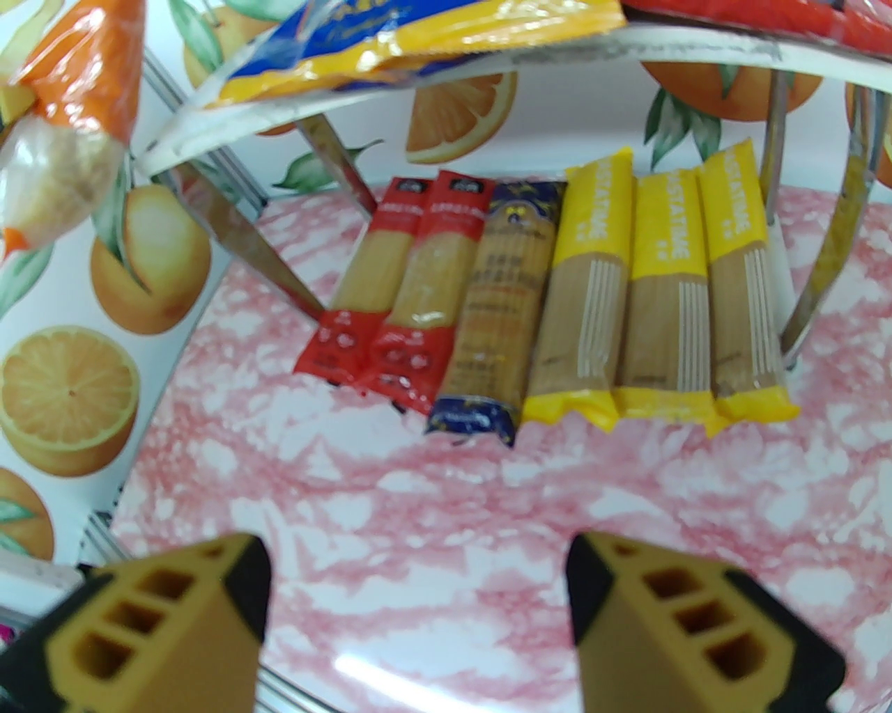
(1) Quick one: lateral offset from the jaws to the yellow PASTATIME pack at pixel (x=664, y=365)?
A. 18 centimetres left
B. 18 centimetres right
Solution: B. 18 centimetres right
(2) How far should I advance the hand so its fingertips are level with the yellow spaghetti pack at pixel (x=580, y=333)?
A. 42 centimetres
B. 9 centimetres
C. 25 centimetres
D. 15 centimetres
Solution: C. 25 centimetres
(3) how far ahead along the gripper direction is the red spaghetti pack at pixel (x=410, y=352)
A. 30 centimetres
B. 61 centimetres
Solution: A. 30 centimetres
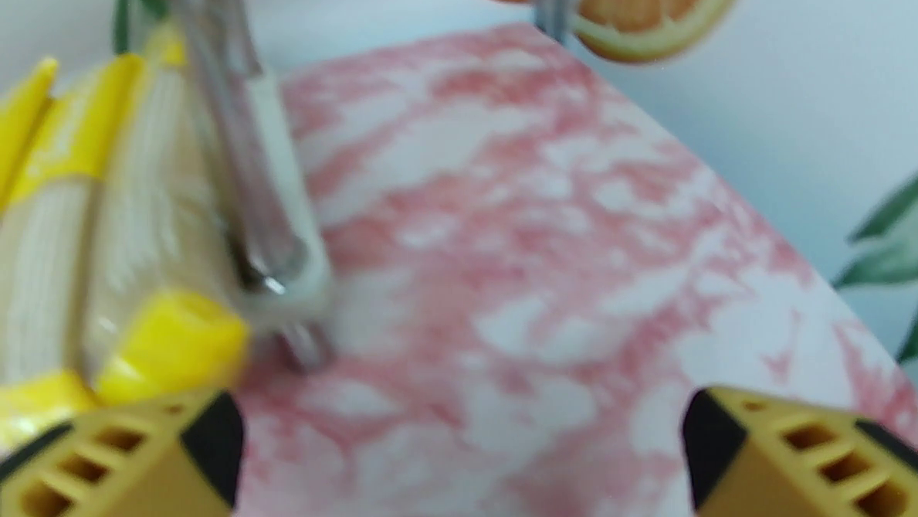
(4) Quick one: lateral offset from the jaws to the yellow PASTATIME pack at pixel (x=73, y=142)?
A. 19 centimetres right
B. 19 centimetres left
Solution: B. 19 centimetres left
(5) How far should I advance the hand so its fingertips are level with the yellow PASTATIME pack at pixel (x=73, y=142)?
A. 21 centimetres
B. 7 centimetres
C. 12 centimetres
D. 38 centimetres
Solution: C. 12 centimetres
